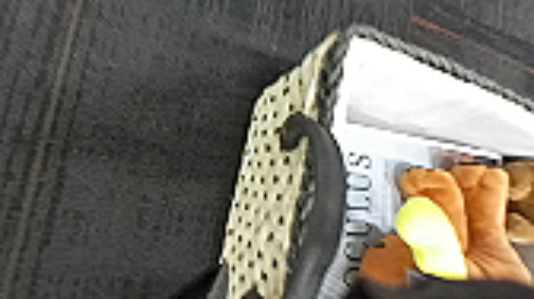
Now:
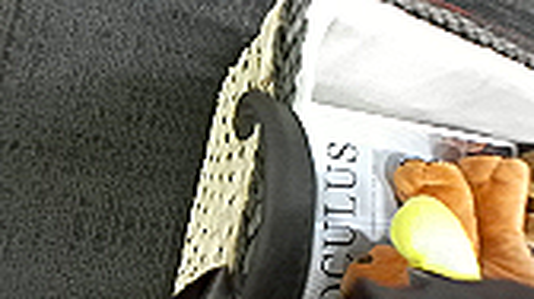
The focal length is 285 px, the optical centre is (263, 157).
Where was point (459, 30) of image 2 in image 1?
[452, 71]
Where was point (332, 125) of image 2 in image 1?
[351, 139]
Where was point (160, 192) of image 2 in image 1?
[204, 191]
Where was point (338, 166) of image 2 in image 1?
[356, 173]
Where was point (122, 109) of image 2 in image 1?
[174, 122]
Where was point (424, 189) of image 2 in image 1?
[425, 191]
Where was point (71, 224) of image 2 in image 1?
[135, 216]
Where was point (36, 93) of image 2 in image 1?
[107, 108]
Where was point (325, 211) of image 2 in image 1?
[347, 208]
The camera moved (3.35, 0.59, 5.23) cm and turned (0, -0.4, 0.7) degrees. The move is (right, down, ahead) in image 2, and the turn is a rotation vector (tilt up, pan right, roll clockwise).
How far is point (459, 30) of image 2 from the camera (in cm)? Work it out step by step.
In image 1: (452, 71)
Lens distortion: small
Without the rotation = (452, 71) rotated by (0, 0.4, -0.7) degrees = (454, 68)
Parallax in y = 68 - 30 = 38 px
Pixels from centre = 68 - 157 = -89 px
Depth = (focal length * move down - pixels from centre * move ahead) / parallax = (285 * 0.59 - (-89) * 5.23) / 38 = (168.15 - (-465.47)) / 38 = 633.62 / 38 = 16.7 cm
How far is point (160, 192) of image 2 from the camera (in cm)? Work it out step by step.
In image 1: (204, 191)
Lens distortion: small
Without the rotation = (204, 191) rotated by (0, 0.4, -0.7) degrees = (206, 192)
Parallax in x = 206 - 160 = 46 px
Pixels from centre = 206 - 263 = -57 px
Depth = (focal length * move right - pixels from centre * move ahead) / parallax = (285 * 3.35 - (-57) * 5.23) / 46 = (954.75 - (-298.11)) / 46 = 1252.86 / 46 = 27.2 cm
